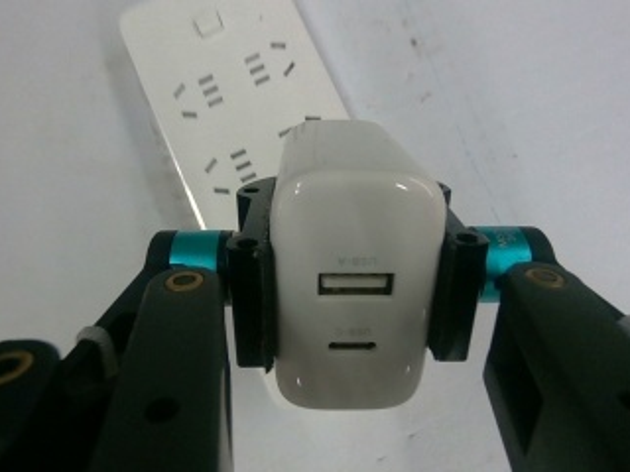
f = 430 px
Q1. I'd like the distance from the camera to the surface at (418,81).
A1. Maybe 23.3 centimetres.

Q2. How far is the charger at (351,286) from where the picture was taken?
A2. Roughly 8.8 centimetres.

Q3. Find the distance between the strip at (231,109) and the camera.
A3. About 20.6 centimetres.

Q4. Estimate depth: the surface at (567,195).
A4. Its depth is about 22.2 centimetres.

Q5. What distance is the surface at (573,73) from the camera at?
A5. Its depth is about 23.0 centimetres.

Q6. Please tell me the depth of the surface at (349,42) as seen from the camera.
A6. Looks like 23.8 centimetres.

